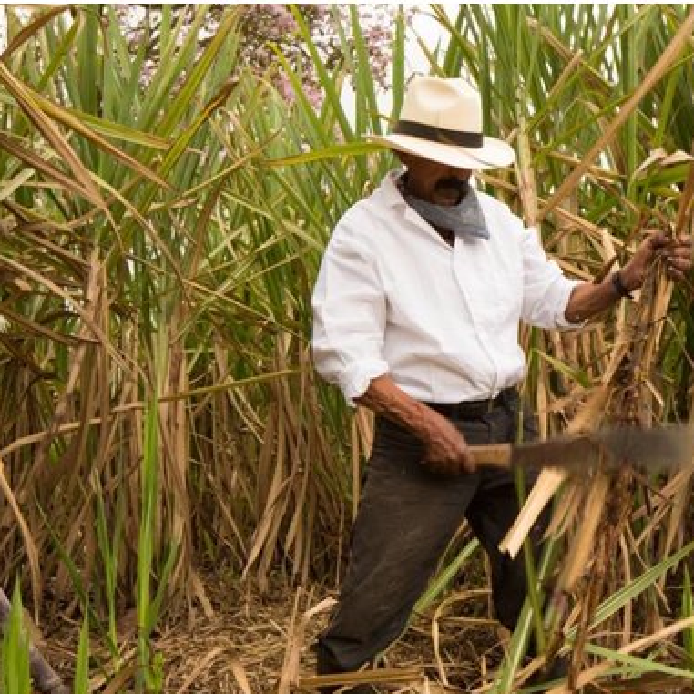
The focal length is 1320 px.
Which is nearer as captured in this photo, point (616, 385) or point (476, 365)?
point (616, 385)

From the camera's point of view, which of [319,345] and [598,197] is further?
[598,197]

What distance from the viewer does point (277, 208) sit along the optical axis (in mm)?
3355

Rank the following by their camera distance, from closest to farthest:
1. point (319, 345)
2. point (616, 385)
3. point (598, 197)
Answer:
1. point (616, 385)
2. point (319, 345)
3. point (598, 197)

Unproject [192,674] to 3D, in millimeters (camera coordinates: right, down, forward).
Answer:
(-323, 684, 2752)

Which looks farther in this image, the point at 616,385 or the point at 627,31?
the point at 627,31

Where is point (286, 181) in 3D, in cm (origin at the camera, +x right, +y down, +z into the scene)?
(-14, -39, 314)

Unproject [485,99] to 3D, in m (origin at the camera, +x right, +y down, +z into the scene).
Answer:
(0.31, -0.55, 2.96)

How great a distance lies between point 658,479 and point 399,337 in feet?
2.38

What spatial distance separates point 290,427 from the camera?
3396mm

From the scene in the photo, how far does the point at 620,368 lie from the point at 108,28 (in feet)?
5.85

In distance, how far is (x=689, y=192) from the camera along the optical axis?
1694 mm

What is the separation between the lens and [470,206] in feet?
8.35

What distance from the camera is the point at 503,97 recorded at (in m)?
2.96

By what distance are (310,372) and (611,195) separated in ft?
2.87

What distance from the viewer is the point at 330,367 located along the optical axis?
2471 mm

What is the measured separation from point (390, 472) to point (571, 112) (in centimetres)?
98

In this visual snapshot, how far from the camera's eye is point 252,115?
3351mm

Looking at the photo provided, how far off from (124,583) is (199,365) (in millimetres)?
817

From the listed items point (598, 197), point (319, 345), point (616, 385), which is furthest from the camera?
point (598, 197)

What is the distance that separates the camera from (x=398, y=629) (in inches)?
102

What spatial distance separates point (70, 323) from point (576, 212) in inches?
46.4

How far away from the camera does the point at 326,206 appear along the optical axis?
127 inches
